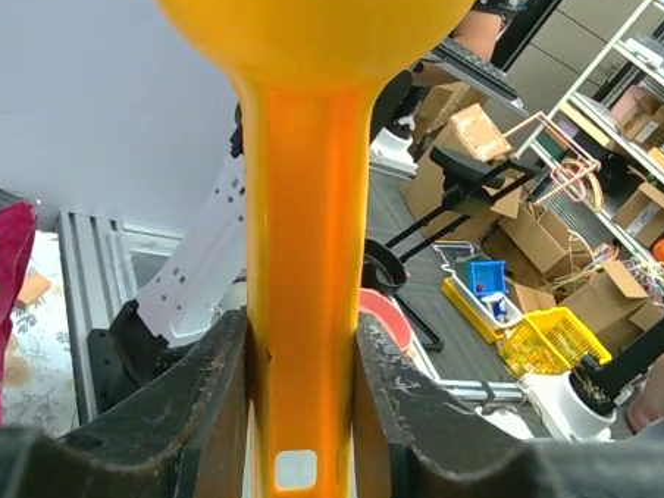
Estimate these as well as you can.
**Question:** Which is closest to the camera between the surface at (60,27) and the surface at (297,112)? Answer in a sentence.
**Answer:** Out of the surface at (60,27) and the surface at (297,112), closest to the camera is the surface at (297,112).

**Question:** Please give distance of the surface at (551,110) from the surface at (60,27). Give it in cm. Answer in a sentence.
**Answer:** A string stretched from the surface at (551,110) to the surface at (60,27) would measure 434.7 cm.

**Question:** From the camera, how far is the surface at (479,365), in cm? Answer in a sentence.
**Answer:** Judging by eye, the surface at (479,365) is 278.9 cm from the camera.

